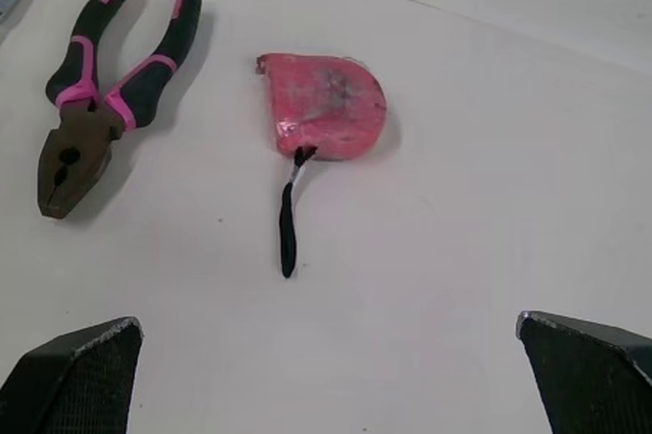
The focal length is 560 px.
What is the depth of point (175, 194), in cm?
24.4
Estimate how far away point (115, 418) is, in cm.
8.8
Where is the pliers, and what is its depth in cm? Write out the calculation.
Location: (92, 121)
Endpoints: (57, 71), (152, 119)
Apparent span = sqrt((152 - 57)**2 + (119 - 71)**2) = 106 px
Actual span ~ 4.8 cm
Depth = focal length * actual span / apparent span = 560 * 4.8 / 106 = 25.4 cm
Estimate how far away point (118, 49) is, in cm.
27.8
